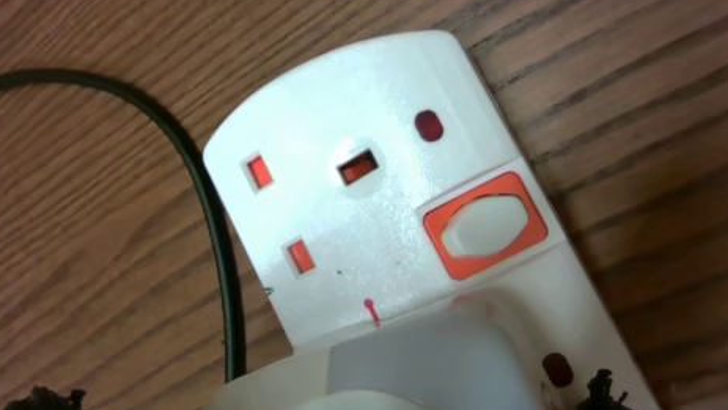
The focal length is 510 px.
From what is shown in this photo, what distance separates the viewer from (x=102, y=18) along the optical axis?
16.4 cm

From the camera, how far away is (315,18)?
0.460ft

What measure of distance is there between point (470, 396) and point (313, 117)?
0.067 metres

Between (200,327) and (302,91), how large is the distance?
0.287 feet

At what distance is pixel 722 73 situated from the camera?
110 millimetres

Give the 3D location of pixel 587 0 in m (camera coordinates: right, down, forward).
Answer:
(0.049, -0.045, 0.118)

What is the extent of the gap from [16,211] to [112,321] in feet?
0.196

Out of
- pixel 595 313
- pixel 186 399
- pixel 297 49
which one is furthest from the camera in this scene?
pixel 186 399

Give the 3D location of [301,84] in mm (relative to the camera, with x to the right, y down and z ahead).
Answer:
(-14, -27, 113)

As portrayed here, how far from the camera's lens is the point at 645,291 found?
0.381 feet

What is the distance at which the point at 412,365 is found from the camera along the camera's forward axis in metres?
0.077

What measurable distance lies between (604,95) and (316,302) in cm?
7.9

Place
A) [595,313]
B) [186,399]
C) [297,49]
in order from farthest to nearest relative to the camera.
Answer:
[186,399] > [297,49] > [595,313]

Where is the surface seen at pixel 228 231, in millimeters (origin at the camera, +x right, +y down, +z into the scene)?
(-41, 8, 153)

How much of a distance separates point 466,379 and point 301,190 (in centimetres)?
5.8

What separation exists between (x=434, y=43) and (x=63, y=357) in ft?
0.564

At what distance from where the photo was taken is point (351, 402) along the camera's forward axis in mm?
78

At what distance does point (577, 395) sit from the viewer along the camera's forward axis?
0.100m

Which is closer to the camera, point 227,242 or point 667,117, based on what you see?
point 667,117

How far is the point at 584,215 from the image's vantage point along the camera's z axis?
120mm

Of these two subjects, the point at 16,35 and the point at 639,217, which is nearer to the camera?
the point at 639,217

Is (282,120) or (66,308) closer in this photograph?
(282,120)

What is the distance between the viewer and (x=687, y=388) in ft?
0.375
